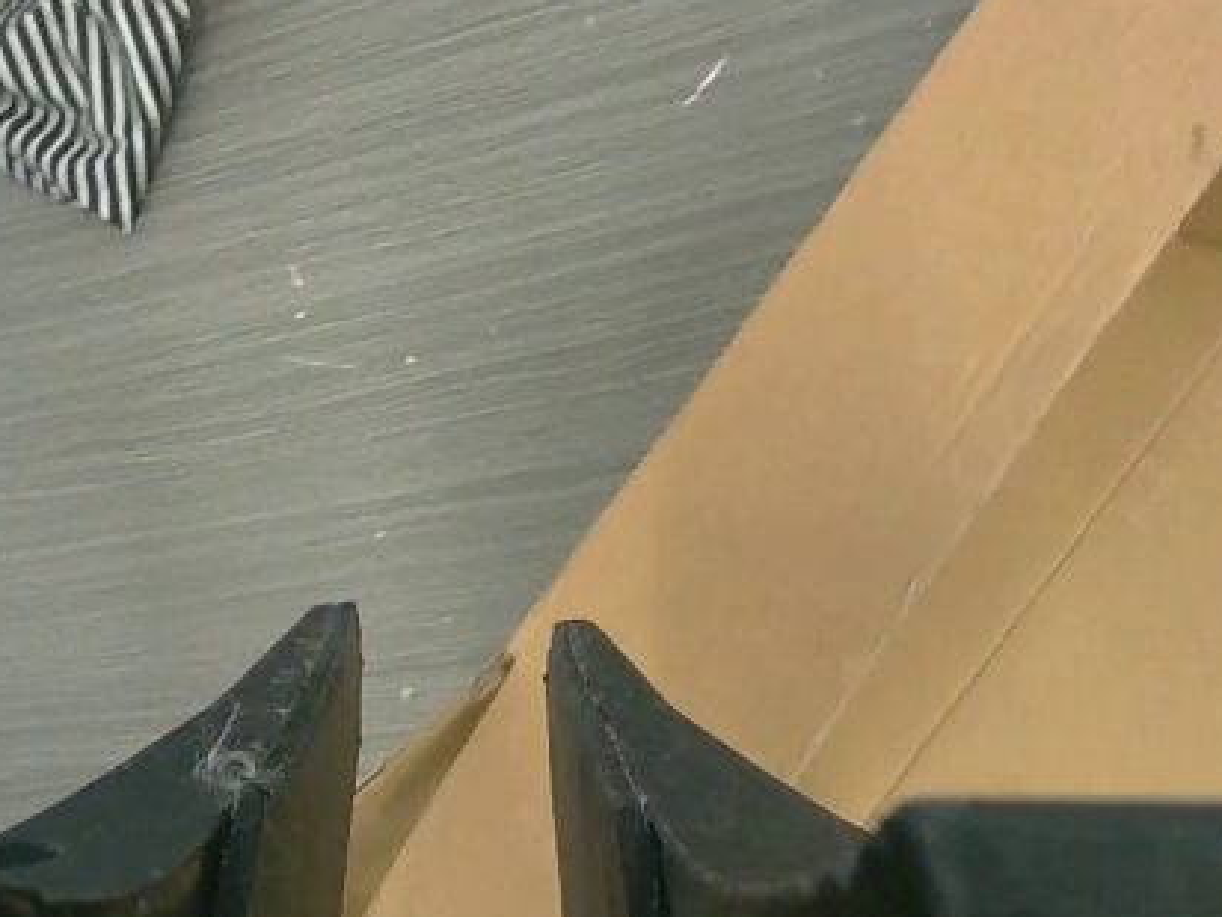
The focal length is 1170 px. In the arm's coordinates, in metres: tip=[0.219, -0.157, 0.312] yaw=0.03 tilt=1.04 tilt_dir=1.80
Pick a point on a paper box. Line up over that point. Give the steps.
Paper box: pixel (1021, 508)
Going straight down, the gripper lands at: (696, 638)
Offset right in the image ≈ 0.110 m
Offset up in the image ≈ 0.045 m
Image right, in the arm's axes = (cos(yaw), sin(yaw)) = (cos(0.03), sin(0.03)) = (1.000, 0.030)
Image up, in the arm's axes = (-sin(yaw), cos(yaw)) = (-0.030, 1.000)
Move = offset right × image right + offset up × image up = 0.110 × (1.000, 0.030) + 0.045 × (-0.030, 1.000) = (0.109, 0.048) m
New position = tip + move = (0.219, -0.157) + (0.109, 0.048) = (0.328, -0.109) m
Length of the move = √(0.109² + 0.048²) = 0.119 m
Lined up before the move (within 0.02 m)? 0.119 ≥ 0.02, so no
